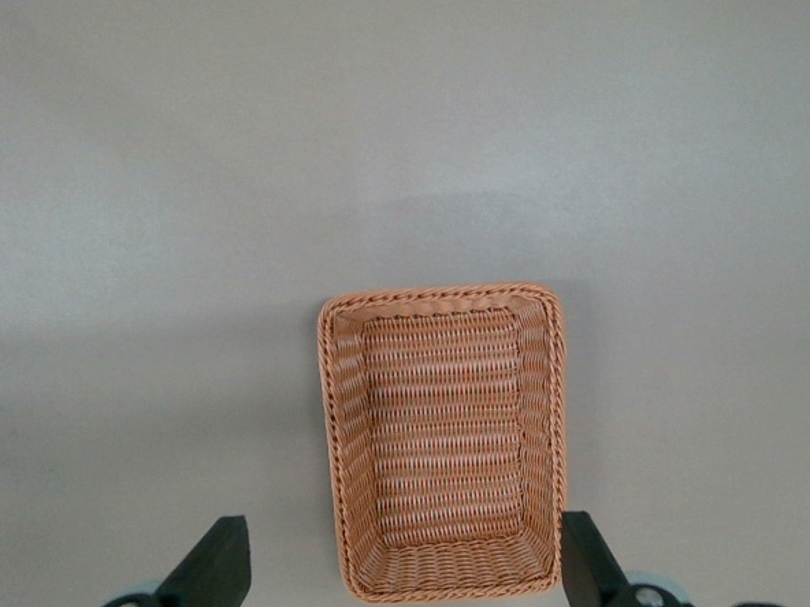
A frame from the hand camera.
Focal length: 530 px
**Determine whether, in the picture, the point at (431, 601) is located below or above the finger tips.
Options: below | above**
below

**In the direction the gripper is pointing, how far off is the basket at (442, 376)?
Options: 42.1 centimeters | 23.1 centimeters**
42.1 centimeters

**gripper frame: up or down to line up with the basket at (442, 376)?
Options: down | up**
down

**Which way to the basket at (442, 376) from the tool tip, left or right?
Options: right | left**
right

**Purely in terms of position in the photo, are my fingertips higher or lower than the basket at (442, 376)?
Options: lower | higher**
lower

